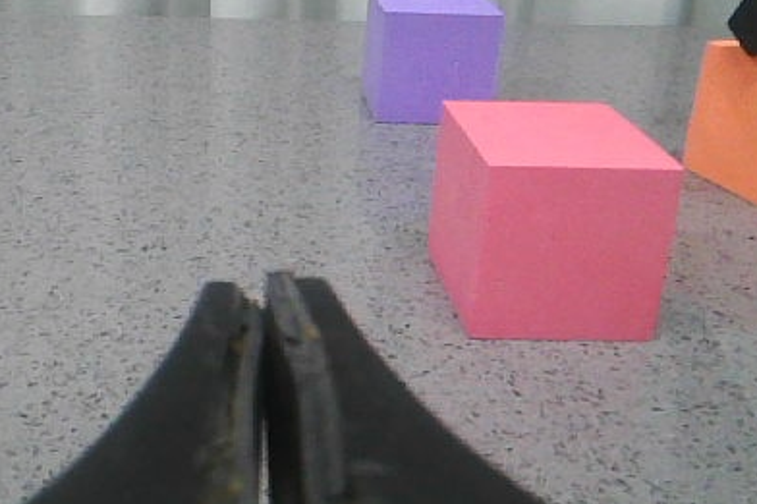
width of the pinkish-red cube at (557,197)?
I'd put it at 83 mm.
